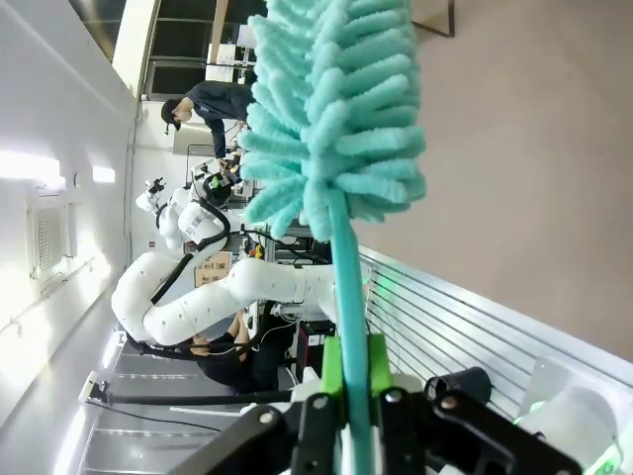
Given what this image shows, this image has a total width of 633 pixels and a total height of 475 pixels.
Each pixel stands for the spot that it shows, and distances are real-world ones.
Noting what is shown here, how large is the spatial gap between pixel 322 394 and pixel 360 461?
29 mm

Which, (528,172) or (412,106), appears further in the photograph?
(528,172)

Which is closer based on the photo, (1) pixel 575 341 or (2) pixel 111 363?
(1) pixel 575 341

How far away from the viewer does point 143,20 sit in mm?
4019

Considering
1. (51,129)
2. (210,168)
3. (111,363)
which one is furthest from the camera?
(111,363)

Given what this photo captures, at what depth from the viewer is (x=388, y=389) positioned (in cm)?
10.1

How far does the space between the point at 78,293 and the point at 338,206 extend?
3.671 m

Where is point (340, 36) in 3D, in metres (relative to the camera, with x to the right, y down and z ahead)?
(0.012, -0.081, 0.121)

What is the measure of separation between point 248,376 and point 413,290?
6.598ft

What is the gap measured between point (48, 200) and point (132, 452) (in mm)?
2249

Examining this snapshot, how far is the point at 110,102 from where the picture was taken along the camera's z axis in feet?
11.865

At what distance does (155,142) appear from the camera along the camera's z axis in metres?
4.983

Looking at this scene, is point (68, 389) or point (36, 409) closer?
point (36, 409)

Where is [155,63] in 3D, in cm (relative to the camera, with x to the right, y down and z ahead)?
(-236.8, -282.7, 469.4)

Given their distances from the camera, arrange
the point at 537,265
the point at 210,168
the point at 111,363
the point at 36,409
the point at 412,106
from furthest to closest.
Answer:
the point at 111,363 > the point at 36,409 > the point at 210,168 > the point at 537,265 > the point at 412,106

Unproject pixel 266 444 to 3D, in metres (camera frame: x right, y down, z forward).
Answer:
(-0.012, 0.054, 0.087)

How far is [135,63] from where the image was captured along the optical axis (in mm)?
4214

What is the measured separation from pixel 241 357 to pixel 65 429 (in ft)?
5.913

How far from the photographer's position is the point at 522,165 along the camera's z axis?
34.8cm

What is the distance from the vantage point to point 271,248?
2207 mm

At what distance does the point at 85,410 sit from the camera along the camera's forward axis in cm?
263.5

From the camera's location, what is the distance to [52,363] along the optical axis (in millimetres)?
2273

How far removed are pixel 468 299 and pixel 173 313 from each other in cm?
68.2
